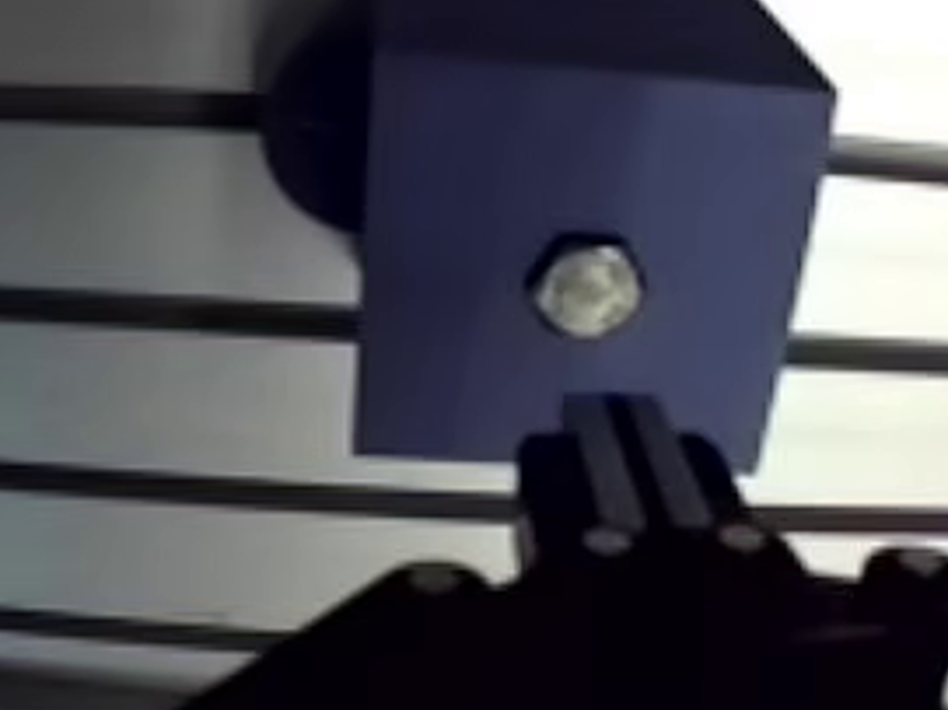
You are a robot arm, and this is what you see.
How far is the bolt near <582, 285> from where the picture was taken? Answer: 218 mm from the camera.
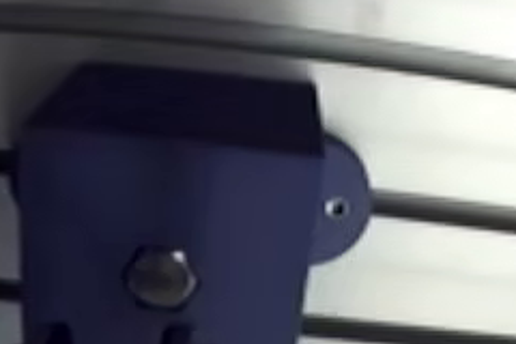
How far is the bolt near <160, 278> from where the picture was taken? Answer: 206 mm from the camera.
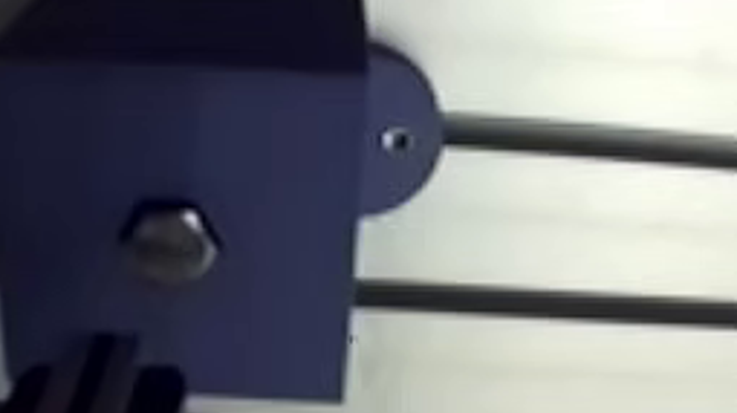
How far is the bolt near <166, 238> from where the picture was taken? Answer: 217 mm from the camera.
